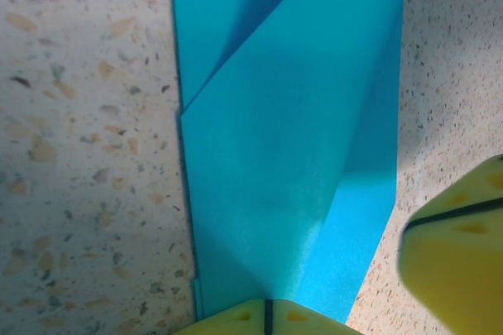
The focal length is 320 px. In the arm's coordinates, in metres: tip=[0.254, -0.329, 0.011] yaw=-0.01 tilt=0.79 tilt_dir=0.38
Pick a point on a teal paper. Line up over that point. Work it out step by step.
Teal paper: pixel (289, 80)
Spot straight below the gripper: (261, 311)
Error right in the image ≈ 0.003 m
Error up in the image ≈ 0.065 m
Image right, in the arm's axes = (cos(yaw), sin(yaw)) = (cos(-0.01), sin(-0.01)) = (1.000, -0.010)
Image up, in the arm's axes = (-sin(yaw), cos(yaw)) = (0.010, 1.000)
Move = error right × image right + error up × image up = 0.003 × (1.000, -0.010) + 0.065 × (0.010, 1.000) = (0.004, 0.065) m
Target = tip + move = (0.254, -0.329) + (0.004, 0.065) = (0.258, -0.264) m
Length of the move = √(0.004² + 0.065²) = 0.065 m
Lined up before the move (within 0.02 m)? 0.065 ≥ 0.02, so no
